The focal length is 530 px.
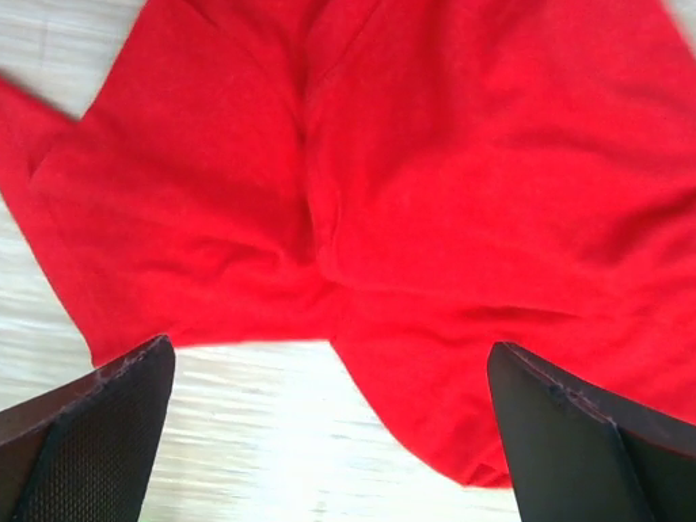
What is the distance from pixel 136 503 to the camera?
0.119m

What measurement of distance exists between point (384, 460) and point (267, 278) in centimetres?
15.5

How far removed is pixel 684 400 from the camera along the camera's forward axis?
1.125 feet

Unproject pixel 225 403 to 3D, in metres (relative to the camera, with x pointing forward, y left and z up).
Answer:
(0.335, 0.078, -0.091)

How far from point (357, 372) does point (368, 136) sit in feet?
0.465

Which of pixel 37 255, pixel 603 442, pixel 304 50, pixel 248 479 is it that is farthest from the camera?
pixel 248 479

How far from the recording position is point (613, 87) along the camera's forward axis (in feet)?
0.886

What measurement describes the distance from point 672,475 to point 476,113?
0.749ft

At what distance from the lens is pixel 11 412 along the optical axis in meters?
0.090

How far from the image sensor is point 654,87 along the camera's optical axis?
0.888ft

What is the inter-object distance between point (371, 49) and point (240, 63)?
0.063 meters

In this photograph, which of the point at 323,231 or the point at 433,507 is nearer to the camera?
the point at 323,231

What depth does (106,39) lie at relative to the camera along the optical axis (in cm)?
25.4

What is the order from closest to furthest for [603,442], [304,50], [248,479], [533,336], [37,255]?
[603,442] < [304,50] < [37,255] < [533,336] < [248,479]

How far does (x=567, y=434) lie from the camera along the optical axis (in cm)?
9.8

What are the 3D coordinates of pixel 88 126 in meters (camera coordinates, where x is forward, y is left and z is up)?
(0.265, 0.128, 0.066)

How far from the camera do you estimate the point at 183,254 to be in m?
0.292

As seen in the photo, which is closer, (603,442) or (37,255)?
(603,442)

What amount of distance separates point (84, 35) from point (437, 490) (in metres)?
0.348

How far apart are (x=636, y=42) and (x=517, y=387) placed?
0.717 ft

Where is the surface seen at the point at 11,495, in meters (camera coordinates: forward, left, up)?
(0.073, 0.048, -0.033)

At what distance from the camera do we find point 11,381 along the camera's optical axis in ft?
1.056

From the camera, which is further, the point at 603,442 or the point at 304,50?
the point at 304,50
